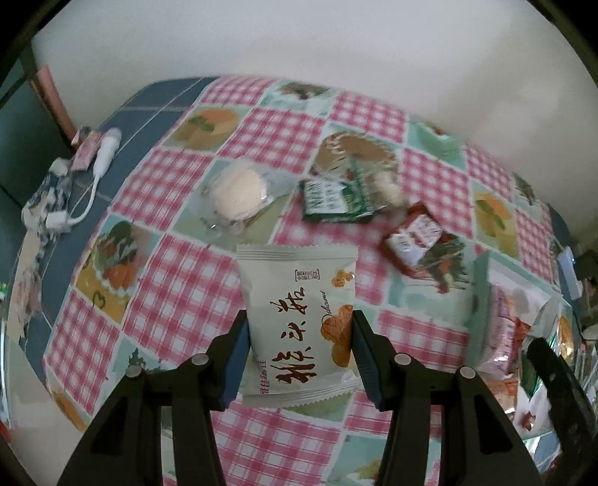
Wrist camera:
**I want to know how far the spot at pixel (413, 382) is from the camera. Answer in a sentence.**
The spot at pixel (413, 382) appears at a camera distance of 5.9 centimeters.

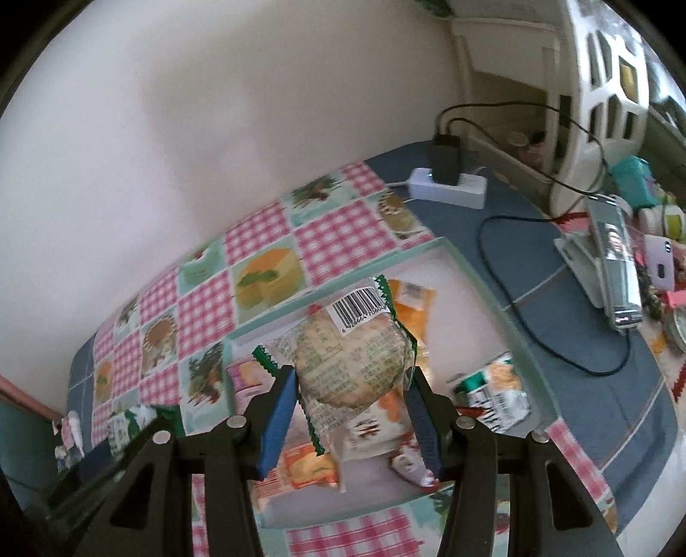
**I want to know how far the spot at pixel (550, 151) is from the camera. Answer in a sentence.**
The spot at pixel (550, 151) appears at a camera distance of 27.5 centimeters.

